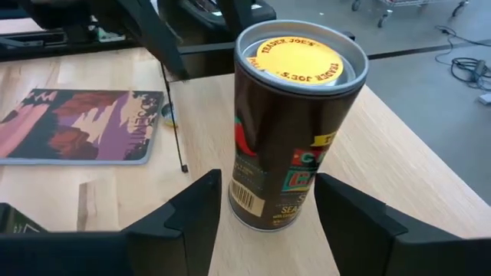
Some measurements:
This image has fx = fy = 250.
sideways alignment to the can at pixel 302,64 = Right 11 millimetres
